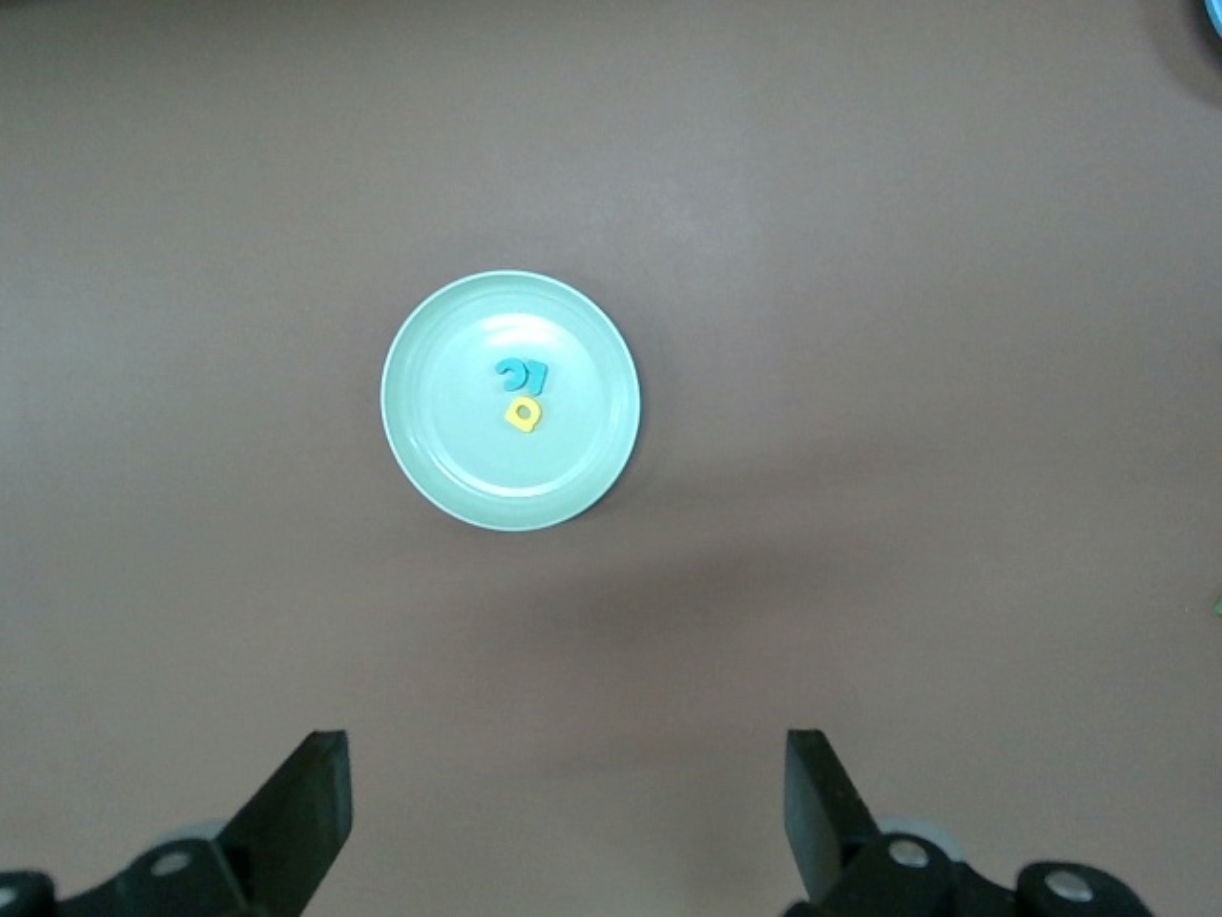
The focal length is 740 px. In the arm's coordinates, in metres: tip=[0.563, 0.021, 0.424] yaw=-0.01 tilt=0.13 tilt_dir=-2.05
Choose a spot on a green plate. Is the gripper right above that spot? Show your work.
Green plate: at (434, 449)
Going straight down, the gripper lands at: (634, 438)
Offset right in the picture ≈ -0.158 m
Offset up in the picture ≈ -0.009 m
Picture right, in the arm's axes = (cos(yaw), sin(yaw)) = (cos(-0.01), sin(-0.01)) = (1.000, -0.010)
Picture up, in the arm's axes = (-sin(yaw), cos(yaw)) = (0.010, 1.000)
Move = offset right × picture right + offset up × picture up = -0.158 × (1.000, -0.010) + (-0.009) × (0.010, 1.000) = (-0.158, -0.007) m
Goal = tip + move = (0.563, 0.021) + (-0.158, -0.007) = (0.405, 0.014) m
Length of the move = √((-0.158)² + (-0.007)²) = 0.158 m
Lined up (within 0.02 m)? 0.158 ≥ 0.02, so no
